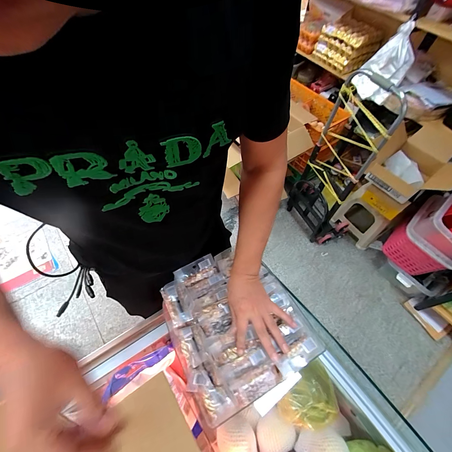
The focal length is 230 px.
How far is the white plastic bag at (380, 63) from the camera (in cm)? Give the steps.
Opposite edges: (415, 24), (357, 92)
True size ~ 48.9 cm
Size in the image = sqrt((415 - 357)**2 + (92 - 24)**2) = 89 px
Distance = focal length * true size / size in the image = 230 * 48.9 / 89 = 126.4 cm
